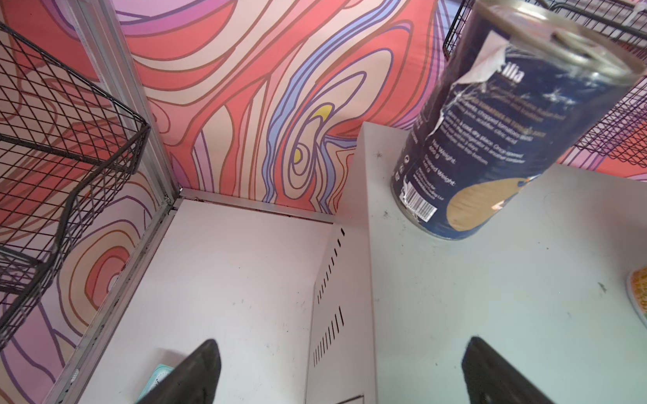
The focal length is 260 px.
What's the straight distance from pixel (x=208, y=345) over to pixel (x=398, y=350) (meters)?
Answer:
roughly 0.085 meters
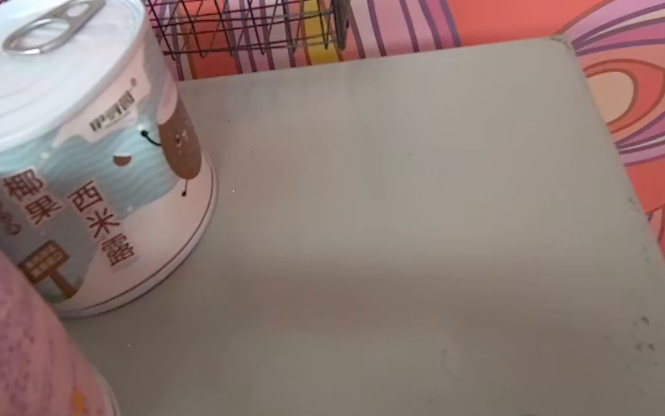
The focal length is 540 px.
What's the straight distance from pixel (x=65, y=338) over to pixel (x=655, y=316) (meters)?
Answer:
roughly 0.130 meters
